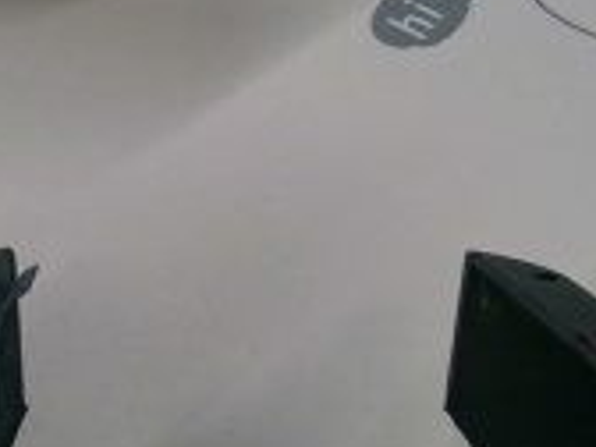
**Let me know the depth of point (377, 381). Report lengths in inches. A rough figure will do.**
6in.

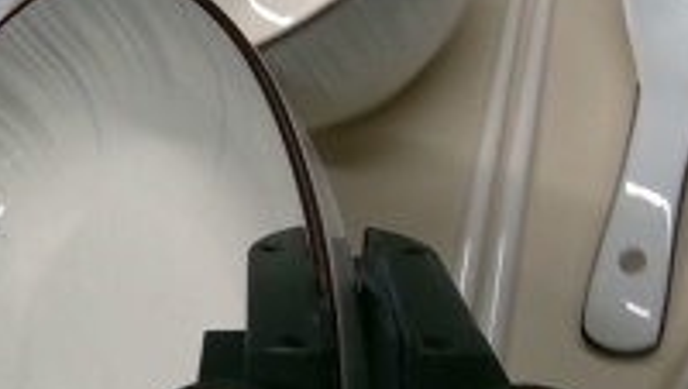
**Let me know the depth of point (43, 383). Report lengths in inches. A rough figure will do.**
7in.

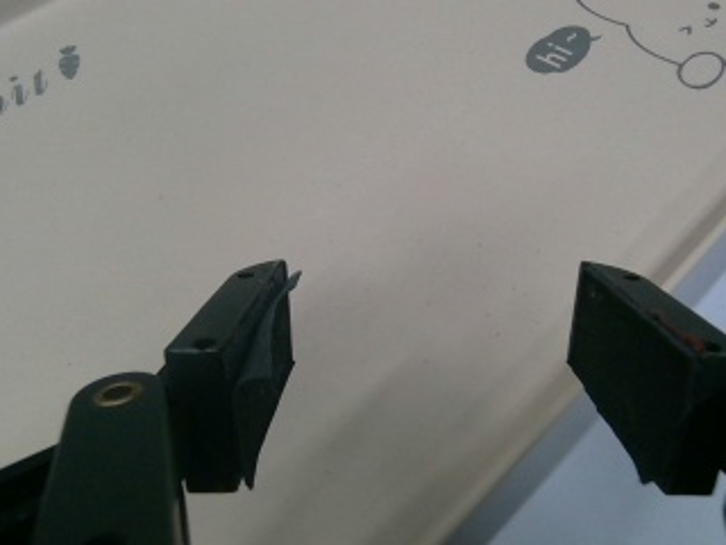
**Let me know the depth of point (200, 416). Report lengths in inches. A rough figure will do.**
3in.

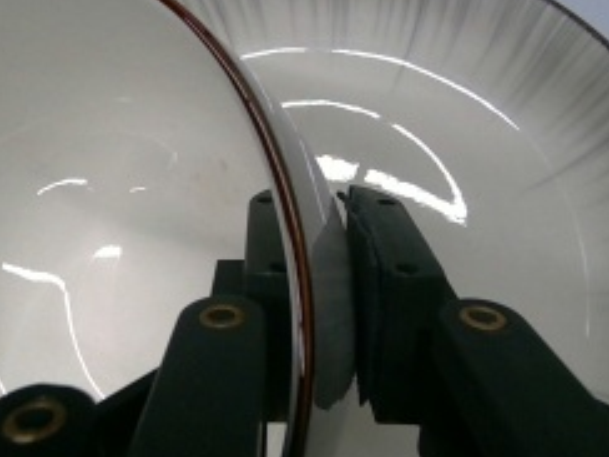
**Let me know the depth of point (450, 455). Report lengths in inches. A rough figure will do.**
3in.

